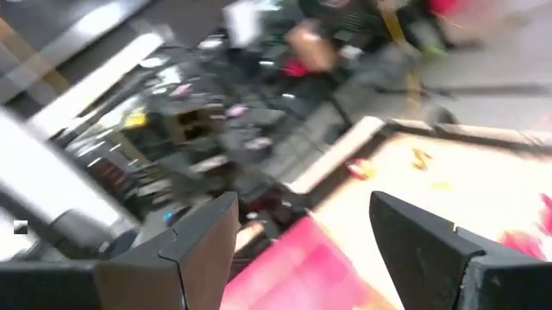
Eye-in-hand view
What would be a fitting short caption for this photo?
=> Blurry, tilted gripper view of a cluttered workspace
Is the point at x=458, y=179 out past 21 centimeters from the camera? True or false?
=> True
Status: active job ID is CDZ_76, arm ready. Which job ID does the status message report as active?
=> The active job ID is CDZ_76.
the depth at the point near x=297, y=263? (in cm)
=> 57.5 centimeters
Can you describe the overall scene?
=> The view is tilted and blurred, with two dark gripper fingers at the bottom edge. Beyond them are a pale surface with a dark border and a bright pink area. A jumble of dark and colourful items fills the background.
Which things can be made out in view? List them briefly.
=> Dark gripper fingers, pale surface, pink area, small red and yellow items, dark background clutter
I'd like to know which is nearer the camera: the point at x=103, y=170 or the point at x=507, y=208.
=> The point at x=507, y=208
